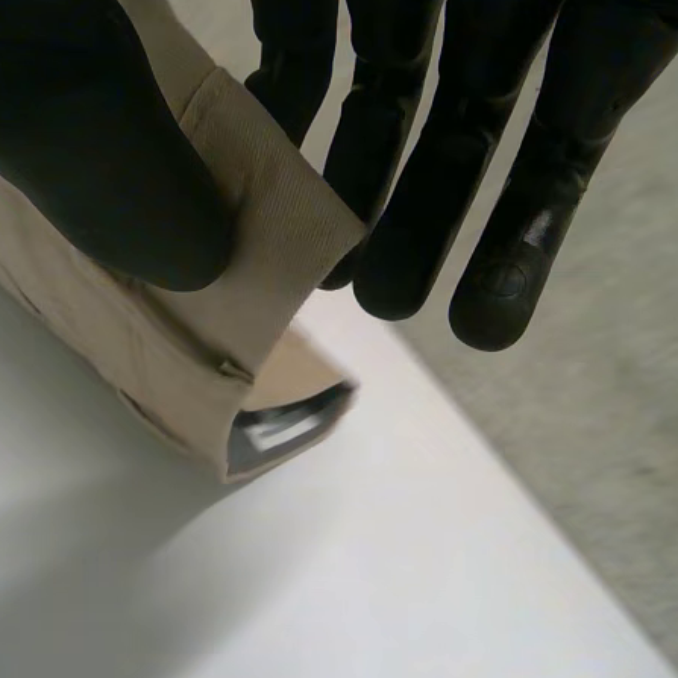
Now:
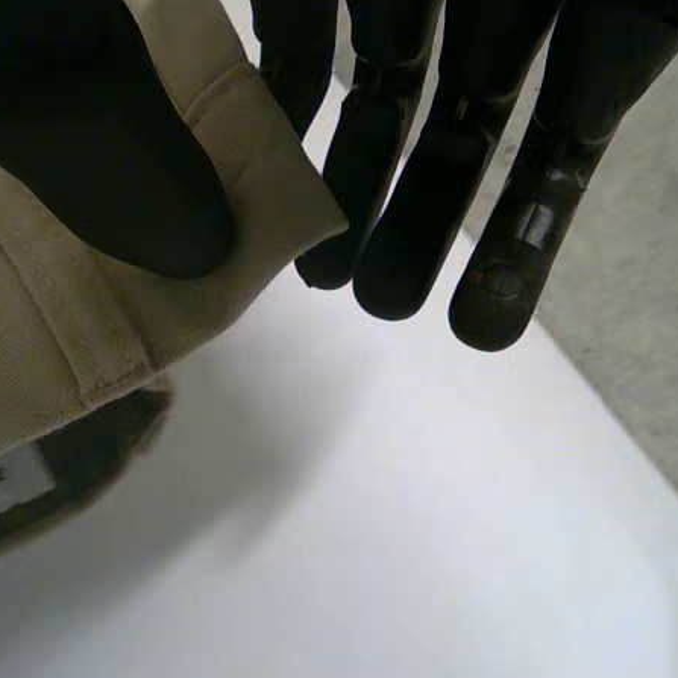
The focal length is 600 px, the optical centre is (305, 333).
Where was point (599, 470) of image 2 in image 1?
[577, 622]
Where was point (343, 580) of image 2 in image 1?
out of view
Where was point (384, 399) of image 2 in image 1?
[381, 554]
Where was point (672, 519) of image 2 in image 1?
[650, 672]
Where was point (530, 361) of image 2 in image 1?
[510, 518]
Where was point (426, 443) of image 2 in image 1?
[417, 594]
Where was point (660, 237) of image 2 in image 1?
[615, 412]
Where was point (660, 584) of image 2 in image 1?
out of view
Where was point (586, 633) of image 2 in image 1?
out of view
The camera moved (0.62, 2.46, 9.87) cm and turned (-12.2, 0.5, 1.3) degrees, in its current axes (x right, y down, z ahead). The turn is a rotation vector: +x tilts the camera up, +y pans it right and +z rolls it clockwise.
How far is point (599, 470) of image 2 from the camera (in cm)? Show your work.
Match in image 1: (577, 622)
Lens distortion: small
Corrected for the turn = (577, 622) rotated by (12.2, -0.5, -1.3) degrees = (556, 471)
Parallax in x = 556 - 599 = -43 px
Pixels from centre = 556 - 305 = 251 px
Depth = (focal length * move right - pixels from centre * move ahead) / parallax = (600 * 0.62 - 251 * 9.87) / (-43) = (372 - 2477.37) / (-43) = -2105.37 / (-43) = 49.0 cm
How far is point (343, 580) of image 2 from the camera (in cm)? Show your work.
Match in image 1: out of view, so can't triangulate
Depth by eye: about 29.9 cm
